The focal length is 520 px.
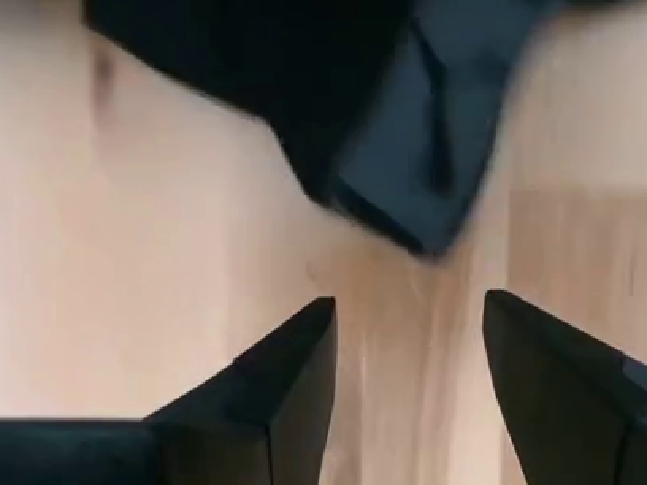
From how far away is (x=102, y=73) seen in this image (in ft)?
0.548

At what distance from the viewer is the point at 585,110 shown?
143mm

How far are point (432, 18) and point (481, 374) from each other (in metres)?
0.105

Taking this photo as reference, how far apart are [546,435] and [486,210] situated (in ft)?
0.280

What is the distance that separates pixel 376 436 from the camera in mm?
163

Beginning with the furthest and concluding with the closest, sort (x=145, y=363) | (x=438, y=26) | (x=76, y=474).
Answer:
(x=145, y=363), (x=438, y=26), (x=76, y=474)

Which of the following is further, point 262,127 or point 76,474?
point 262,127

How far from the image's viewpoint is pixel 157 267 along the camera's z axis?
0.557ft

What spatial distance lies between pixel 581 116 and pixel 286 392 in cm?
12.2

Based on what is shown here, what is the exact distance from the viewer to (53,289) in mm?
176

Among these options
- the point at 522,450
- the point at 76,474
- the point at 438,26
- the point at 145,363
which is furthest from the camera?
the point at 145,363

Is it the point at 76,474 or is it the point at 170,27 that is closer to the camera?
the point at 76,474

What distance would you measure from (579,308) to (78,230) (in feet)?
0.525

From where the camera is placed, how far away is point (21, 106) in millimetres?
173

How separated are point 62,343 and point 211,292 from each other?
0.055m

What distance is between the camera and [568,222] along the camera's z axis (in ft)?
0.482

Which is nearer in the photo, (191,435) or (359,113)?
(191,435)

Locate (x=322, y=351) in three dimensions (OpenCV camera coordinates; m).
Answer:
(0.000, 0.020, 0.098)

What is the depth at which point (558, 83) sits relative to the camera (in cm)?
14.4

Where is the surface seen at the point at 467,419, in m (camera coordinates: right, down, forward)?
(0.045, 0.055, 0.157)

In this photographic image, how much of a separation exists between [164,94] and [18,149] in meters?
0.053

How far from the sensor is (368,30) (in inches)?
5.44

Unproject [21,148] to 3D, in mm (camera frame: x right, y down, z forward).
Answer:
(-98, -31, 174)
